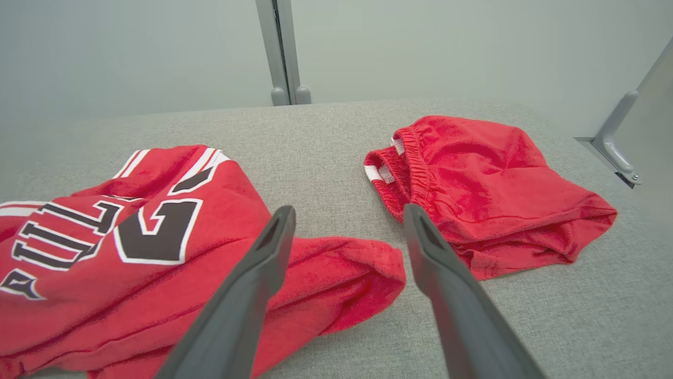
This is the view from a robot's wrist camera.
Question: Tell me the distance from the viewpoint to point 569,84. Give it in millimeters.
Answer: That's 770mm.

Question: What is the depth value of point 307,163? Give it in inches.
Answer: The depth is 12.4in.

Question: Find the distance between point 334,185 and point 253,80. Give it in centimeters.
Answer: My estimate is 59.2cm.

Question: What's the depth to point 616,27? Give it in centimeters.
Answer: Looks like 65.8cm.

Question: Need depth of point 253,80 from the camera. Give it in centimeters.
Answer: I'd say 75.1cm.

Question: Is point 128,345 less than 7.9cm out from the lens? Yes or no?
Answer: no

